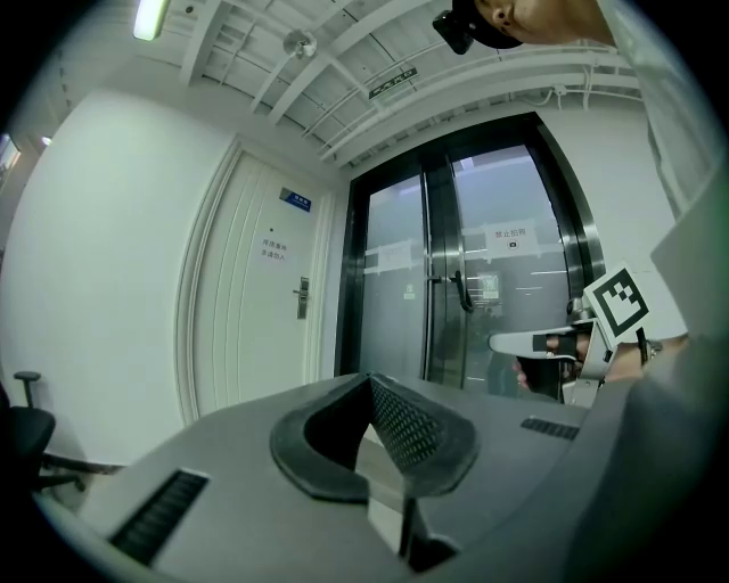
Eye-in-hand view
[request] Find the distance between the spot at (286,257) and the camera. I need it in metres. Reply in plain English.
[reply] Along the camera's viewing axis, the spot at (286,257) is 1.240 m out.
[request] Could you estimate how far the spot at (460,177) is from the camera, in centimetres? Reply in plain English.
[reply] The spot at (460,177) is at a depth of 108.4 cm.
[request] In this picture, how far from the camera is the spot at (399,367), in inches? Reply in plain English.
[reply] Measured from the camera, the spot at (399,367) is 49.0 in away.
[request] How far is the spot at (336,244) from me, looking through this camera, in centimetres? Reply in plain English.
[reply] In camera coordinates, the spot at (336,244) has a depth of 158.2 cm.
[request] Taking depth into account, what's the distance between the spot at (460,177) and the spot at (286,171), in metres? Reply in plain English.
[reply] The actual distance between the spot at (460,177) and the spot at (286,171) is close to 1.387 m.
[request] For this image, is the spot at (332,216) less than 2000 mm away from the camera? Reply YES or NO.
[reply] YES
